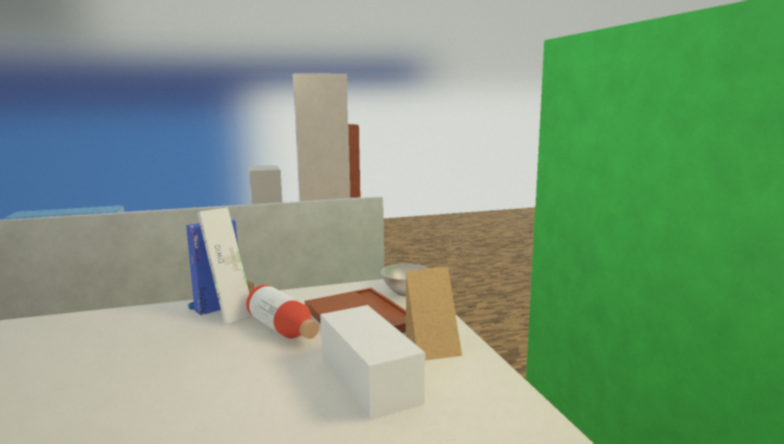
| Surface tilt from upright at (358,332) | 90° |
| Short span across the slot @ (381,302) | 3.4 centimeters |
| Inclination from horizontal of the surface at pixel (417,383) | 90° |
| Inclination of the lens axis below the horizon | 13° |
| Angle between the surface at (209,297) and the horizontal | 90° |
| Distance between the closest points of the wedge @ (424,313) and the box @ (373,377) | 5.3 centimeters |
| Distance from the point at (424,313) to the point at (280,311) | 25.1 centimeters |
